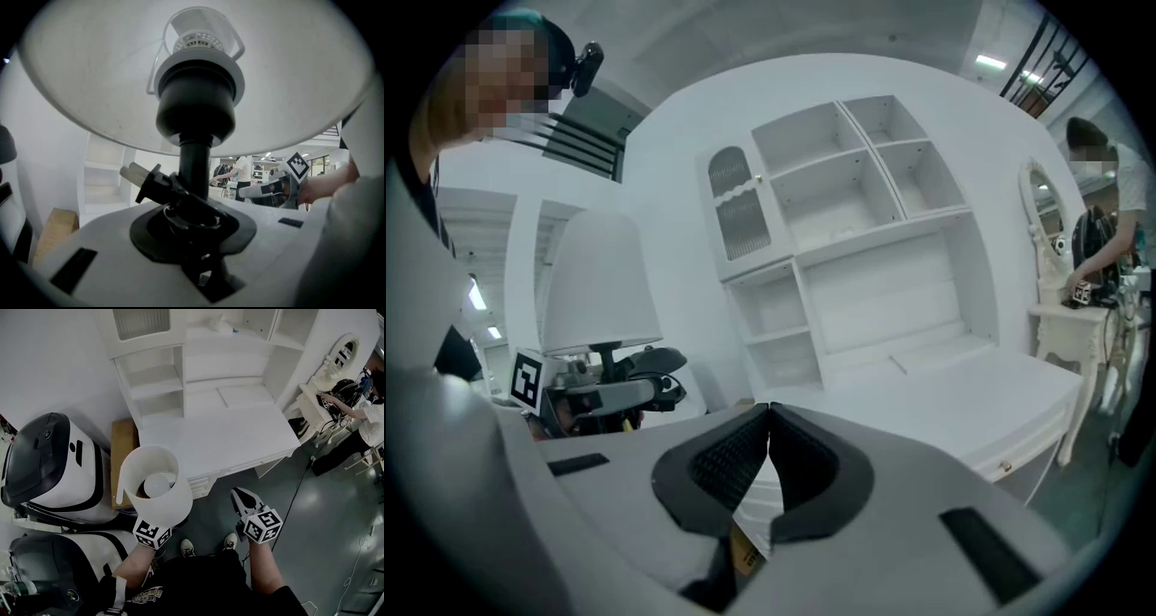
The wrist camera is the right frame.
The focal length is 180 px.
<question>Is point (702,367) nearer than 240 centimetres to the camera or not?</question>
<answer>yes</answer>
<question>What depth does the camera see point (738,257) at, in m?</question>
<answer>0.650</answer>
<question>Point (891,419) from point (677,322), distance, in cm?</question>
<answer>120.6</answer>
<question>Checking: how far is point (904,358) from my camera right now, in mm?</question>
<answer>640</answer>
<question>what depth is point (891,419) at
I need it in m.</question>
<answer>0.383</answer>
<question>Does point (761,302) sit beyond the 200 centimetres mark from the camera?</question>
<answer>no</answer>
